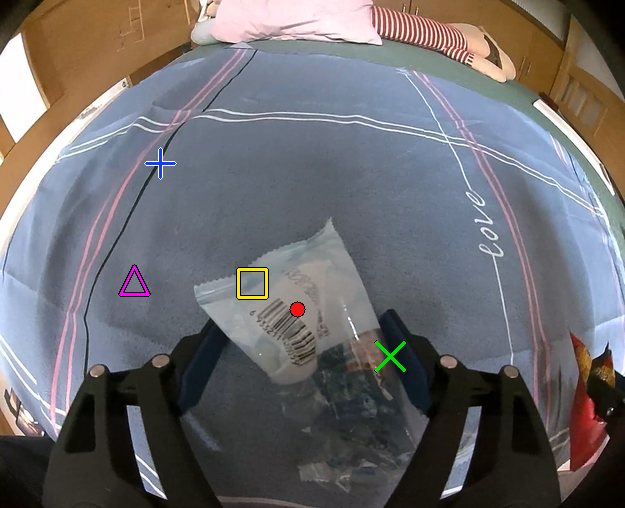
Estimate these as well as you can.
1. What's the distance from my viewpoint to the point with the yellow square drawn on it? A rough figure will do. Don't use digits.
Nine centimetres.
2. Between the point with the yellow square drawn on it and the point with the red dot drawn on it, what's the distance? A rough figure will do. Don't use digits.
Two centimetres.
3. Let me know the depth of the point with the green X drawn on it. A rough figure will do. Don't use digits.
Nine centimetres.
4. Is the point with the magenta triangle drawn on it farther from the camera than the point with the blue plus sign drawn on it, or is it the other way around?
The point with the blue plus sign drawn on it.
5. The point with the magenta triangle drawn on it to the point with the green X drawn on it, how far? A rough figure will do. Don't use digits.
Fifteen centimetres.
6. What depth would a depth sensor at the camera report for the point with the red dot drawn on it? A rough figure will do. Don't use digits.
Nine centimetres.
